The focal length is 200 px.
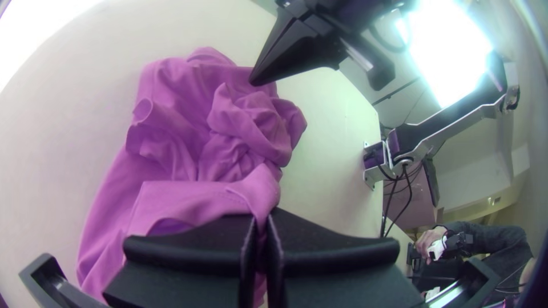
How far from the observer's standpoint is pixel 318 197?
293 mm

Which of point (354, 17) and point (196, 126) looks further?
point (196, 126)

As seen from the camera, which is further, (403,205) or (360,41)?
(403,205)

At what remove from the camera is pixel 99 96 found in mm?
161

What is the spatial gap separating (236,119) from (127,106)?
0.128m

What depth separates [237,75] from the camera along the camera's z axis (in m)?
0.223

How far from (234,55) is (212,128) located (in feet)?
0.534

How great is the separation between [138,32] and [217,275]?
0.322 metres

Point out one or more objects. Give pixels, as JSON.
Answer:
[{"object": "shirt", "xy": [182, 199]}]

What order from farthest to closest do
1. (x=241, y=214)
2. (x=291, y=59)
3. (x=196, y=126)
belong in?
(x=196, y=126) → (x=291, y=59) → (x=241, y=214)

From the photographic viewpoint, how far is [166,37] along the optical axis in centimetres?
23.1

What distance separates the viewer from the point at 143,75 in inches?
7.25

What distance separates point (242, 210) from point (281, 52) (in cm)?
12.9

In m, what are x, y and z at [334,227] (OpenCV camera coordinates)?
(0.122, 0.114, 0.293)

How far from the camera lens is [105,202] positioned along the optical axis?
13.5cm

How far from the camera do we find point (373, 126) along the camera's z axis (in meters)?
0.505

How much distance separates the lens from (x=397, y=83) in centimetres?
113.0

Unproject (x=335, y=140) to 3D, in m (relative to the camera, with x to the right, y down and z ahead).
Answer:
(0.148, -0.035, 0.366)
